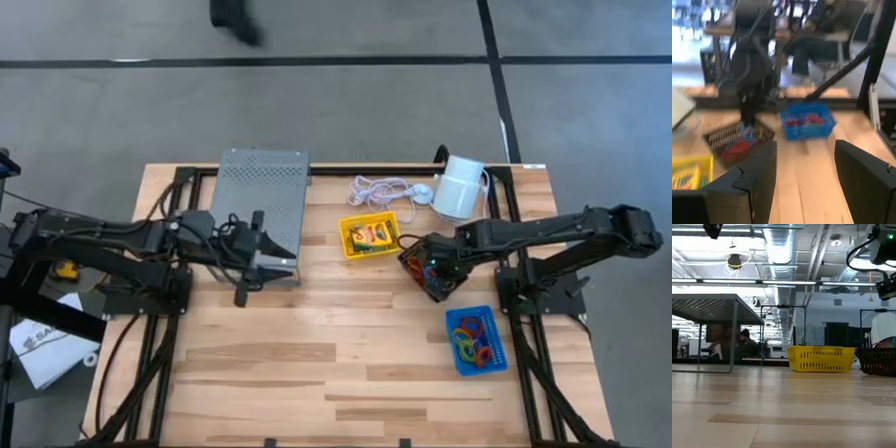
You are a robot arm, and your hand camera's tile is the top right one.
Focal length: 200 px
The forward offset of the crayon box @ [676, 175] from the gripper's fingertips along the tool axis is 24.0 cm.
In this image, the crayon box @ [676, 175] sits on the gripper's left.
